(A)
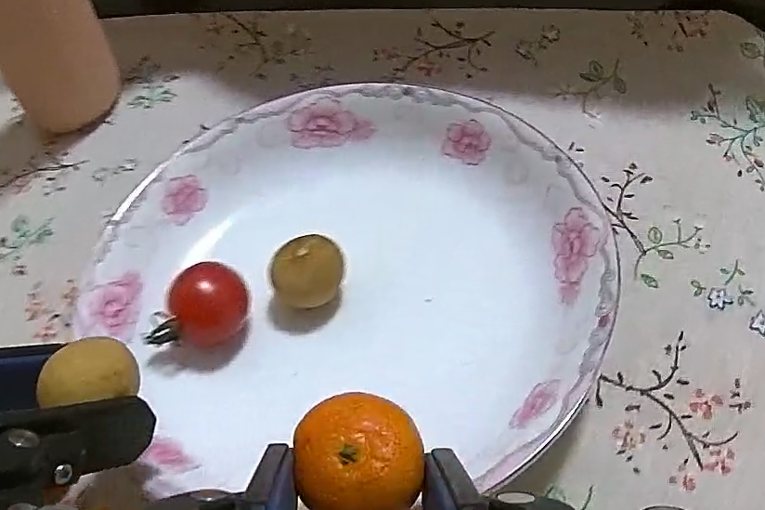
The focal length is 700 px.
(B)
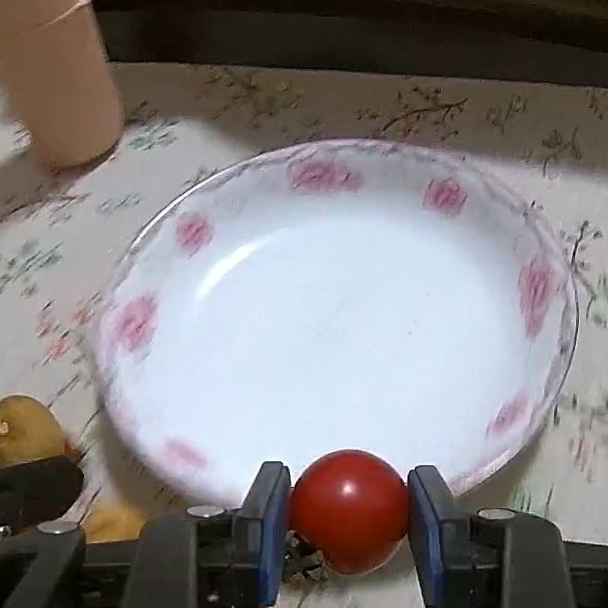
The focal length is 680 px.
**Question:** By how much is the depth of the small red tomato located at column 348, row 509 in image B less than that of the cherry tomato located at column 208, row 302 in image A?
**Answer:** 9.2 cm

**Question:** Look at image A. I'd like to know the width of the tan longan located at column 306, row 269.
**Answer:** around 2.5 cm

